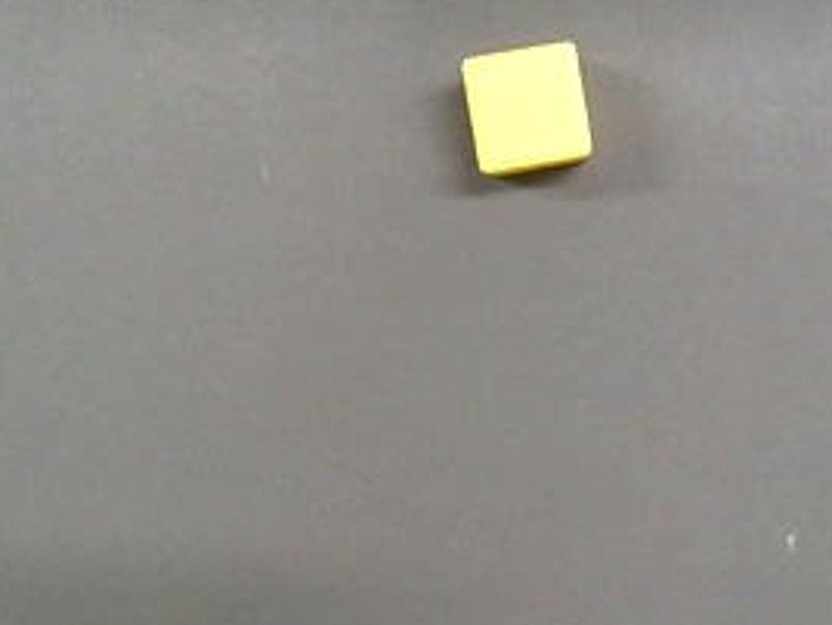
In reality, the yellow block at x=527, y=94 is 50 mm wide.
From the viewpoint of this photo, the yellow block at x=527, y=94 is 519 mm away.
